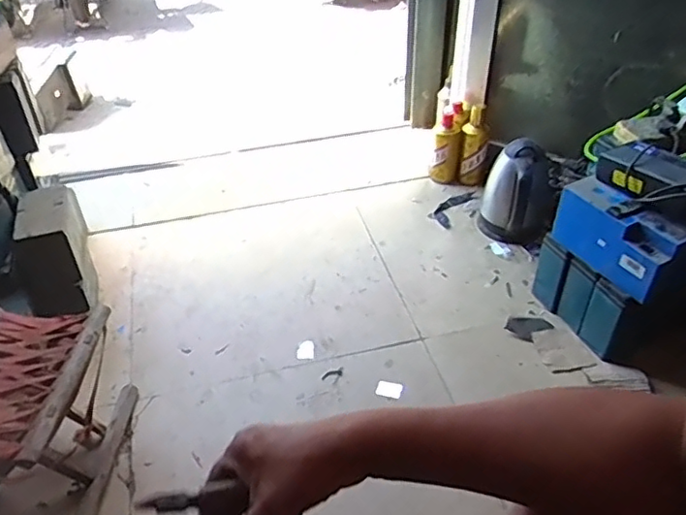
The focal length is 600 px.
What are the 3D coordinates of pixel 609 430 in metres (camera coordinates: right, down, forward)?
(0.176, 0.114, 0.405)

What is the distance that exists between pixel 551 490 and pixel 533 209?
107.0cm

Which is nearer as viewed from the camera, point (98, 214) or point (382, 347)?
point (382, 347)

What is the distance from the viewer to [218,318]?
129.8 centimetres

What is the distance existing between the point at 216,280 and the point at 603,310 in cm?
81.9

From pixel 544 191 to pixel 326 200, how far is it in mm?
553

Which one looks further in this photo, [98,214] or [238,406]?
[98,214]

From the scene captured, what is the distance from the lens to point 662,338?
1.171 metres

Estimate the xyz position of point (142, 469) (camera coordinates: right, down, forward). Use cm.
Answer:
(-34.9, 37.0, 103.7)

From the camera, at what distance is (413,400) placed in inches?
45.36

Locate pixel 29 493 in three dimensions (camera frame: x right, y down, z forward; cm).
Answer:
(-52.7, 39.6, 99.3)

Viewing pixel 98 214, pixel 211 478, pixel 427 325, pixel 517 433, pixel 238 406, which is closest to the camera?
pixel 517 433

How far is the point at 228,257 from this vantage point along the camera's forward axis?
1455 millimetres

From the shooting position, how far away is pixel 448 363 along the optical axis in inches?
47.02

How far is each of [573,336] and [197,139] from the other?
154.7 cm

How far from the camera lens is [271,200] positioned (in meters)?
1.667

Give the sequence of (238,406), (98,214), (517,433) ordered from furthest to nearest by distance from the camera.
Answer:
(98,214), (238,406), (517,433)

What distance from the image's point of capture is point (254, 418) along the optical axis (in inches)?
43.91

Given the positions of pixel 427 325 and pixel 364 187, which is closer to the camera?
pixel 427 325

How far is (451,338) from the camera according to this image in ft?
3.991

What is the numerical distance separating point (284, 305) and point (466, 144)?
64.3cm

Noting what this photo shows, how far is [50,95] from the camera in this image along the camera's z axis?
2064mm

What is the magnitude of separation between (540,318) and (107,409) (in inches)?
34.69
